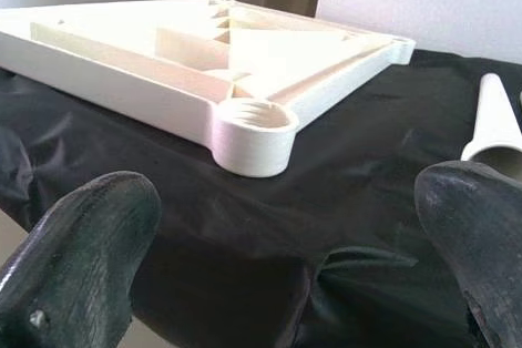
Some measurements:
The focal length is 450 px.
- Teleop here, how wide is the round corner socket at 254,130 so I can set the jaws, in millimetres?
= 48
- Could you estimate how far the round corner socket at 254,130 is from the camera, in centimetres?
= 24.9
